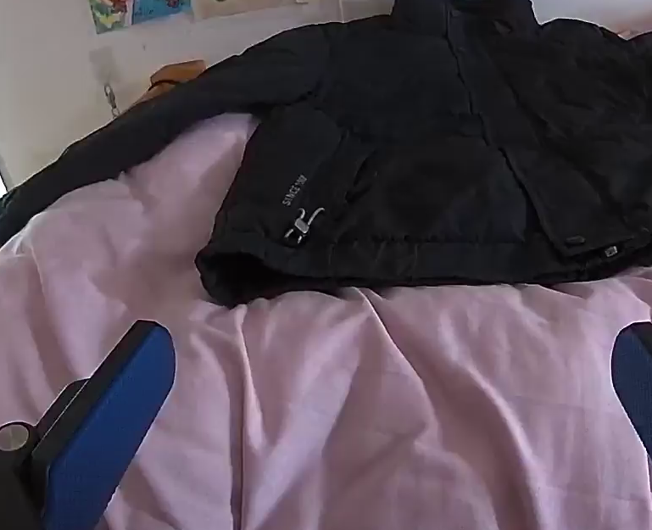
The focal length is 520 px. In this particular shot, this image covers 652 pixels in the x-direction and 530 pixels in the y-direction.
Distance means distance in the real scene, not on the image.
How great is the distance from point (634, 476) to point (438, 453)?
8.7 cm

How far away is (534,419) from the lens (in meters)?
0.208

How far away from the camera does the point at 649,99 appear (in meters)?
0.514

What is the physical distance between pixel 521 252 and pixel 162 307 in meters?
0.213

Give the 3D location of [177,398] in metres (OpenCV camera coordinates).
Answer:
(-0.071, 0.065, 0.237)

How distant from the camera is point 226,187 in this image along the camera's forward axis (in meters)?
0.426

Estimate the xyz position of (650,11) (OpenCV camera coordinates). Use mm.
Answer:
(603, -455, 743)

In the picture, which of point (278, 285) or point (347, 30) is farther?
point (347, 30)

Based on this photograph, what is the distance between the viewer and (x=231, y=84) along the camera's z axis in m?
0.563

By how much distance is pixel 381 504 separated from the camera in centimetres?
20.5

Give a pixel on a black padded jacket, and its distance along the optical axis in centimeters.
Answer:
(470,147), 42.4 centimeters

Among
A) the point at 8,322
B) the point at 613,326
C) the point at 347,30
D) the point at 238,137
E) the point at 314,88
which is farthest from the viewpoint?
the point at 347,30

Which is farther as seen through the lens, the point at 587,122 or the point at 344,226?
the point at 587,122

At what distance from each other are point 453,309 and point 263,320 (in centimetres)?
9.6

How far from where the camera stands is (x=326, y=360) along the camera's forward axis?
0.246 meters

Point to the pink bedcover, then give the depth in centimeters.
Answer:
[428,435], 21.6 centimeters

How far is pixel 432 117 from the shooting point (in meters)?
0.552

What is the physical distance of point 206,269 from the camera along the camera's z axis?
0.294 metres

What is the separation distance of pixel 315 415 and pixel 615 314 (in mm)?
158
